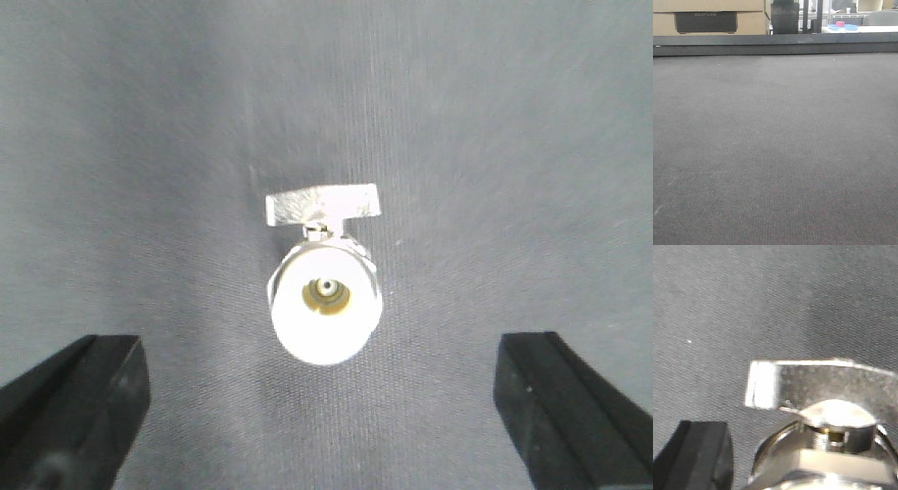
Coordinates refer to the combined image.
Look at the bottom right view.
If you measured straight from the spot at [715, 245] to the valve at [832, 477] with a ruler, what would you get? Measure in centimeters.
23.6 centimeters.
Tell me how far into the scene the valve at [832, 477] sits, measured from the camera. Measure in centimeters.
8.9 centimeters.
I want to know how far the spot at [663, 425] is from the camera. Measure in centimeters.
28.7 centimeters.
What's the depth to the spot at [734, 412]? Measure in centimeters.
27.2 centimeters.
